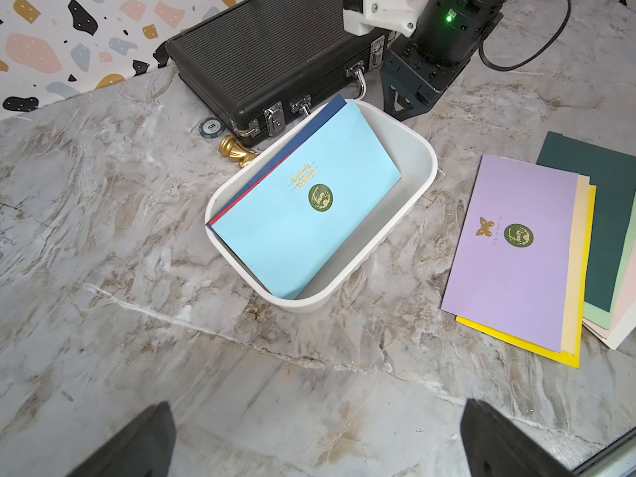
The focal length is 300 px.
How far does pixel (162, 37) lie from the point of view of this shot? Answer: Approximately 20.5 in.
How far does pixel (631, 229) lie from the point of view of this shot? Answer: Approximately 13.8 in.
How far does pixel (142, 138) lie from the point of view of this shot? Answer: Approximately 17.4 in.
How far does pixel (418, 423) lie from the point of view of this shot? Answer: Approximately 10.8 in.
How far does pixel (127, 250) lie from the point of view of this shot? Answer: Approximately 14.3 in.
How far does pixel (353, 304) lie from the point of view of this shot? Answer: Approximately 12.9 in.
